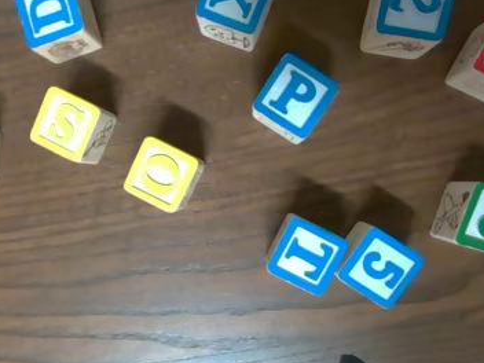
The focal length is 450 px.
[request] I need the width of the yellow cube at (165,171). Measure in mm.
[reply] Approx. 33mm
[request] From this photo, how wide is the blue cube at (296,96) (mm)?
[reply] Approx. 30mm
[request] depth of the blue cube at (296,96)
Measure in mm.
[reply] Approx. 207mm
